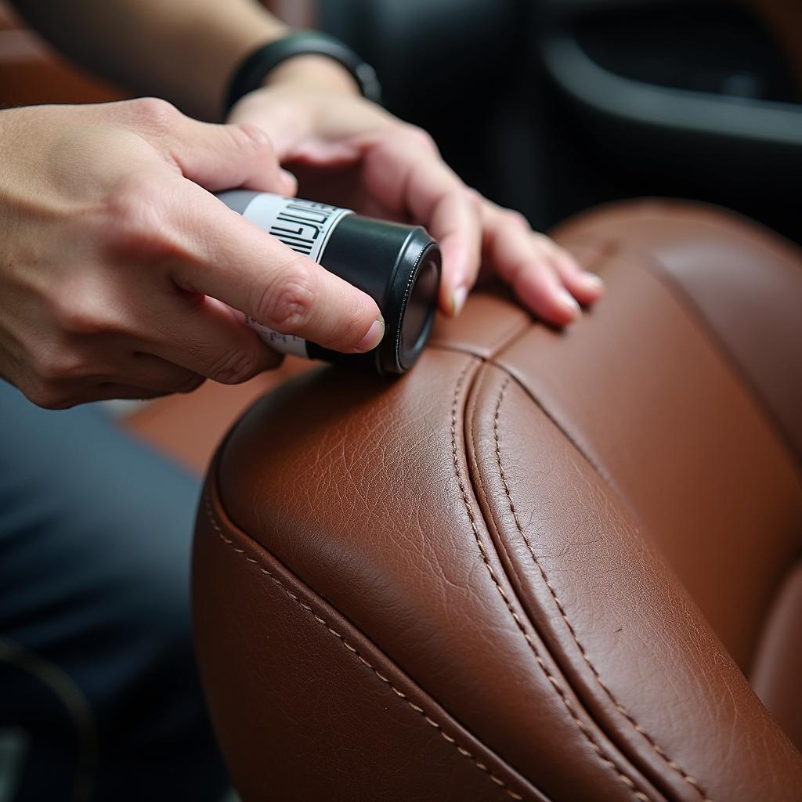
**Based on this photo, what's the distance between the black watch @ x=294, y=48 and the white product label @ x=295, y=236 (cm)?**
20.1 cm

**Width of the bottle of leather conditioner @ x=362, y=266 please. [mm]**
57 mm

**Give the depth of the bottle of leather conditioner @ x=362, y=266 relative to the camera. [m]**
0.390 m

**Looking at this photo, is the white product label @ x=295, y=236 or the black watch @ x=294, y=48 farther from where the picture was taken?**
the black watch

